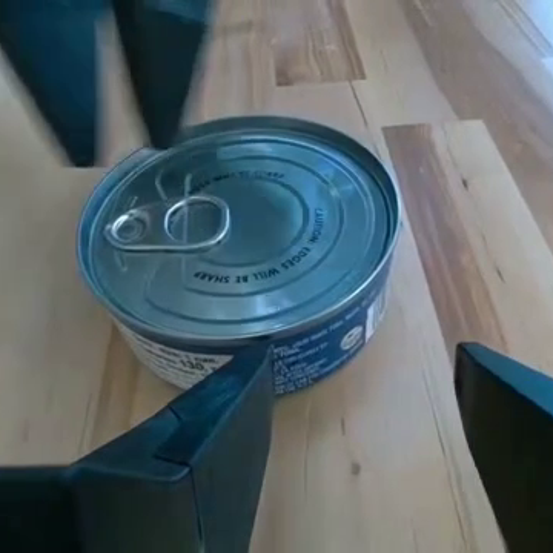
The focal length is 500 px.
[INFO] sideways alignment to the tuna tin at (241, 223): left: 3.3 centimetres
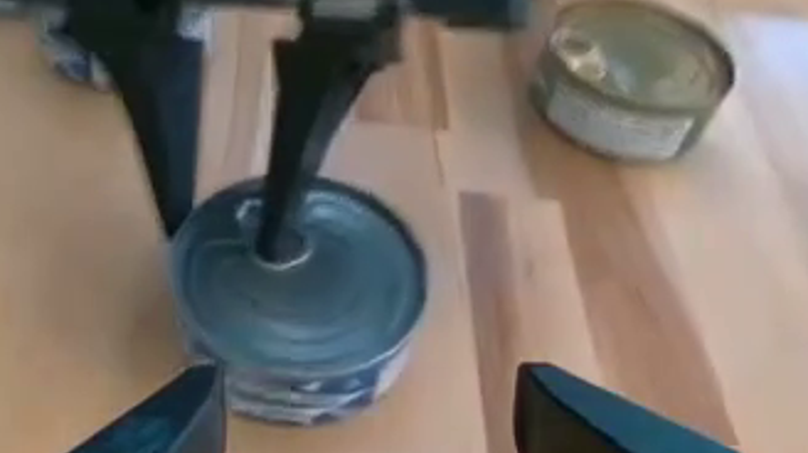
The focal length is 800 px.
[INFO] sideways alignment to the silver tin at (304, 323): left: 1.1 centimetres
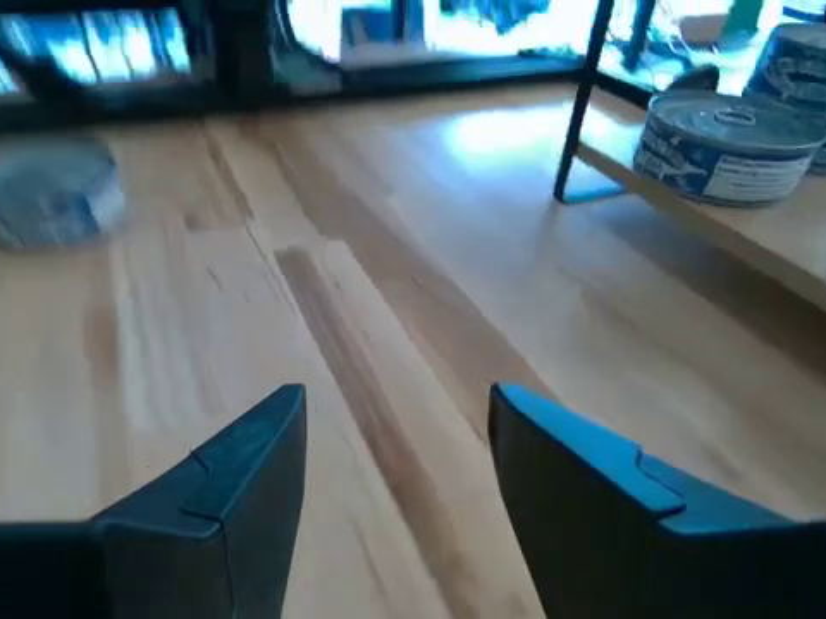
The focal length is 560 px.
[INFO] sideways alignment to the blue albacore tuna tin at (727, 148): right: 17.6 centimetres
